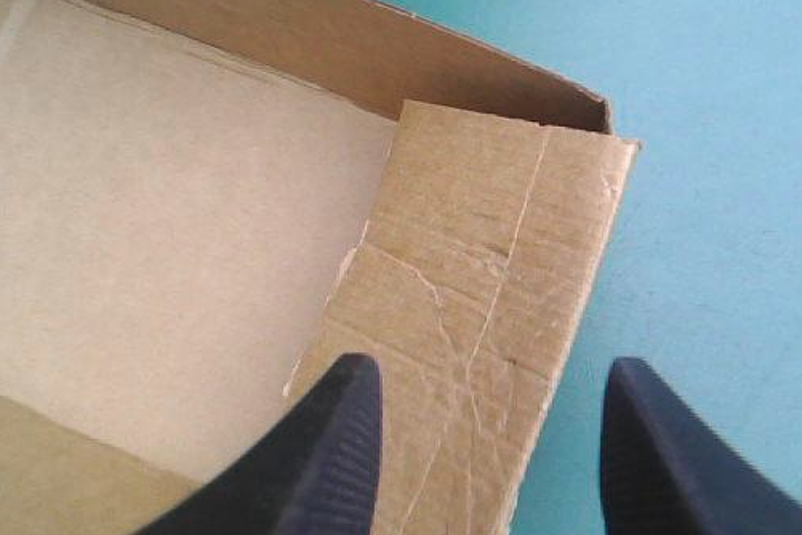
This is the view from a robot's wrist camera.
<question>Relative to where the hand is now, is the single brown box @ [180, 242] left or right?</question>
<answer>For the single brown box @ [180, 242], it's left.</answer>
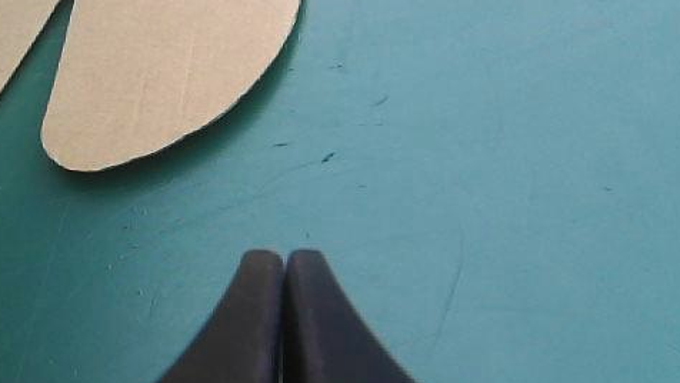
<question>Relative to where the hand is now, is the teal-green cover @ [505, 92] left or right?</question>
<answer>For the teal-green cover @ [505, 92], it's right.</answer>
